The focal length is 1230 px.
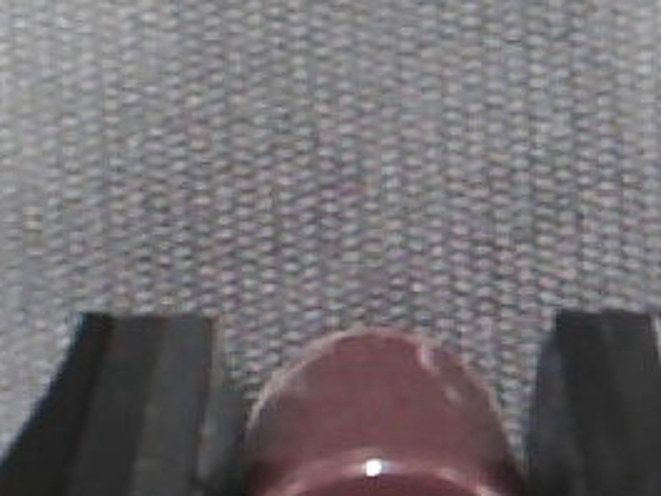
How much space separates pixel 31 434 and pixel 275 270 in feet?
0.199

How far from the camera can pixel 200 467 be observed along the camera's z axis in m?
0.093

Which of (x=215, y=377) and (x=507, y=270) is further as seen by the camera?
(x=507, y=270)

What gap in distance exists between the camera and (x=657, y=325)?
0.104 m

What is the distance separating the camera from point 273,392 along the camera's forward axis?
118mm

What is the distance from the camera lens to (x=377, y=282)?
153mm

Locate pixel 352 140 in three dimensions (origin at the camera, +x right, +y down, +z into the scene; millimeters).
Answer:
(3, -13, 150)

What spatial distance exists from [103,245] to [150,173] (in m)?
0.011

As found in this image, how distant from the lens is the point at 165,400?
3.82 inches

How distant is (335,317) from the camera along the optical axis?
0.154 m

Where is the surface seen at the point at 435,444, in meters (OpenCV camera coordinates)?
(0.008, 0.015, 0.100)

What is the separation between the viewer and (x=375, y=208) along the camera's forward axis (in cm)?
15.0

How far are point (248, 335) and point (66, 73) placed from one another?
0.130 feet

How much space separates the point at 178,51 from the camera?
148 mm

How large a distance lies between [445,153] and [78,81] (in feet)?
0.150

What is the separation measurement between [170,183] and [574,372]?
6.8 cm

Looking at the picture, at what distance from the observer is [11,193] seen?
0.510 feet

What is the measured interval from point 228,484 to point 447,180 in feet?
0.189

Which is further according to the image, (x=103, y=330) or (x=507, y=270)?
(x=507, y=270)

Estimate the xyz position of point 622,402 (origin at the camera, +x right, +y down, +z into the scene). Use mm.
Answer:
(22, 12, 95)
